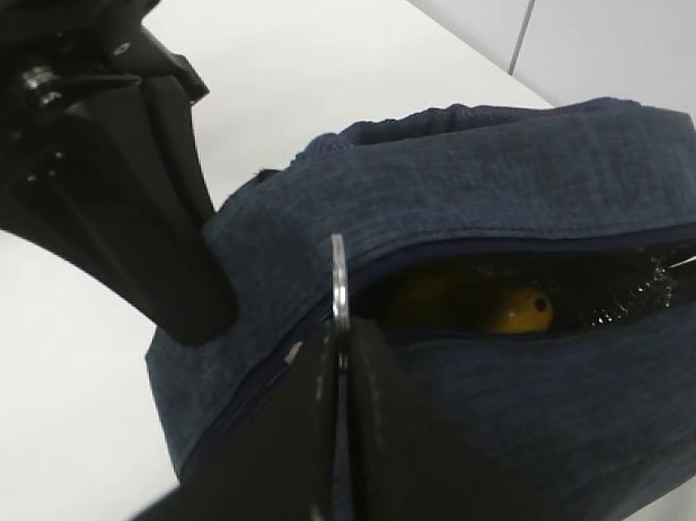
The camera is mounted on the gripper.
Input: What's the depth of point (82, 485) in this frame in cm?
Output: 33
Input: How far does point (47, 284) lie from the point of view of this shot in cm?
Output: 41
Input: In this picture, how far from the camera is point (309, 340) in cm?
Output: 11
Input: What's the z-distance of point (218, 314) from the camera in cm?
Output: 14
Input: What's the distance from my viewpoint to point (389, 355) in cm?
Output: 10
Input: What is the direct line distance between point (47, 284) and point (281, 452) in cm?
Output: 39
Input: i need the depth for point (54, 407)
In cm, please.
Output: 35
